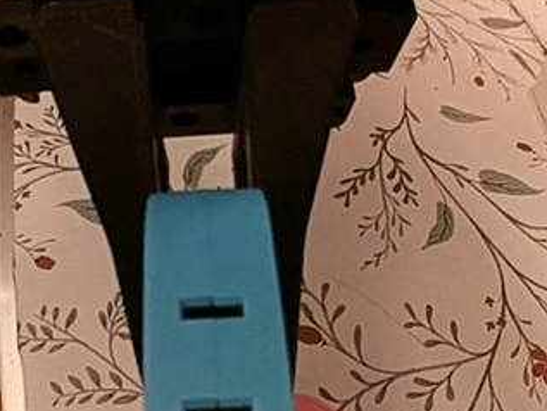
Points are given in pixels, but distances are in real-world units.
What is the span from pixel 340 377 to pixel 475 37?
9.01 inches

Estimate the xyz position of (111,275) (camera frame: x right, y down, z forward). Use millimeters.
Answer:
(-61, 26, 214)

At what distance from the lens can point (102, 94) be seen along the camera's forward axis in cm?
9.9

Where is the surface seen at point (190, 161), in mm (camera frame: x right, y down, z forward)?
(-36, -19, 252)

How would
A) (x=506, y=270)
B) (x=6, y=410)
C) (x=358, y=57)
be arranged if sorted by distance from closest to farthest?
(x=358, y=57) < (x=6, y=410) < (x=506, y=270)

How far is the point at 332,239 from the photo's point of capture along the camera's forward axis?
0.753 feet

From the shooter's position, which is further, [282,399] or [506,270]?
[506,270]

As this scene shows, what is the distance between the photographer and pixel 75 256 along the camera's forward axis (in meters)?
0.219

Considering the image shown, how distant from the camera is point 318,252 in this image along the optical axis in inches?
8.85

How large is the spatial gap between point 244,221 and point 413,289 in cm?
15.2

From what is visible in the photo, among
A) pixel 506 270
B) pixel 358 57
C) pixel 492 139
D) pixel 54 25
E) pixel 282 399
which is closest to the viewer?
pixel 282 399

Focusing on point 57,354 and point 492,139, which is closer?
point 57,354

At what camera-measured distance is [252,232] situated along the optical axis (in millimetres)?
76

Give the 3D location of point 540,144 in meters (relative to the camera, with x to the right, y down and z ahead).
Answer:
(0.132, -0.032, 0.272)

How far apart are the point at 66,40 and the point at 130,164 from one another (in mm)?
25

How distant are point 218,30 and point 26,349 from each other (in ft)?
0.454

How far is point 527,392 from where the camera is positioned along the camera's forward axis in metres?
0.190

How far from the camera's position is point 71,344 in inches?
7.67

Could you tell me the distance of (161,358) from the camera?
0.062 metres

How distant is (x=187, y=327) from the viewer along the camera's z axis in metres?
0.065

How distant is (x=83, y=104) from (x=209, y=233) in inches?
1.57

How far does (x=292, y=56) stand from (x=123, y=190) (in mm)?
38

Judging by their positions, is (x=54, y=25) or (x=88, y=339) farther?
(x=88, y=339)
